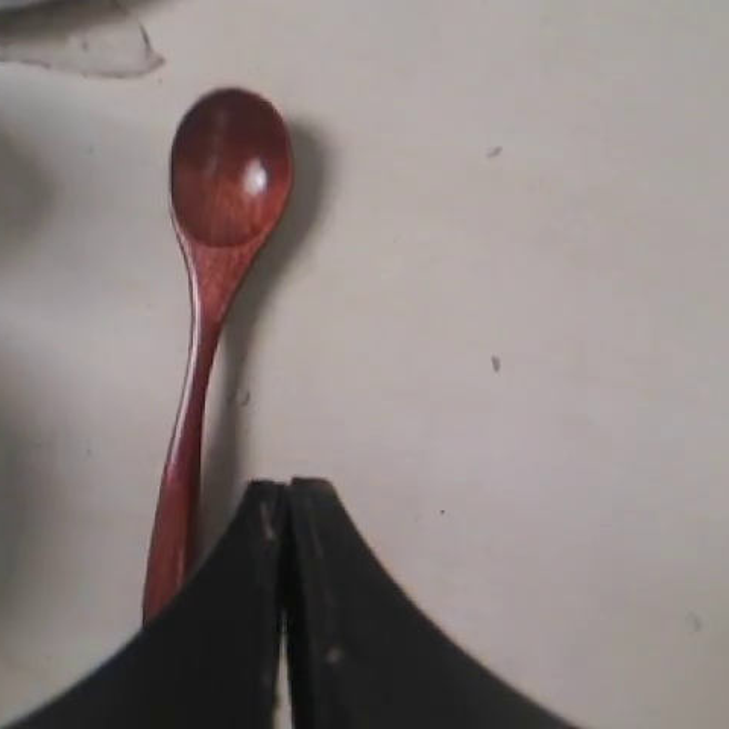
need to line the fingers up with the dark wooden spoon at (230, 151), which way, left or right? Left
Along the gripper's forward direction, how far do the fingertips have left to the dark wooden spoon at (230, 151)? Around 130 mm
